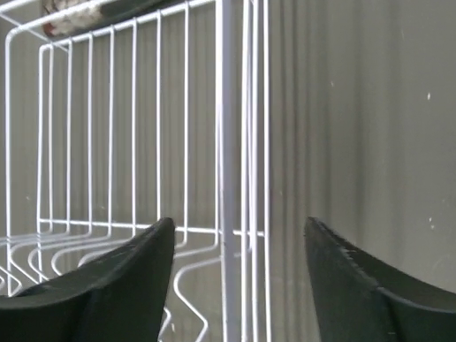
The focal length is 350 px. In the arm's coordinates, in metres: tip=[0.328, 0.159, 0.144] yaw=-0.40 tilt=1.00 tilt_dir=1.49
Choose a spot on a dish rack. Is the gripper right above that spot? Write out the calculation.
Dish rack: pixel (137, 125)
Spot straight below the gripper: (317, 212)
Offset right in the image ~ -0.178 m
Offset up in the image ~ 0.082 m
Image right, in the arm's axes = (cos(yaw), sin(yaw)) = (cos(-0.40), sin(-0.40)) = (0.921, -0.389)
Image up, in the arm's axes = (-sin(yaw), cos(yaw)) = (0.389, 0.921)
Move = offset right * image right + offset up * image up = -0.178 * (0.921, -0.389) + 0.082 * (0.389, 0.921) = (-0.132, 0.145) m
Goal = tip + move = (0.328, 0.159) + (-0.132, 0.145) = (0.196, 0.304) m
Length of the move = sqrt((-0.132)**2 + 0.145**2) = 0.196 m
Lined up (within 0.02 m)? 0.196 >= 0.02, so no
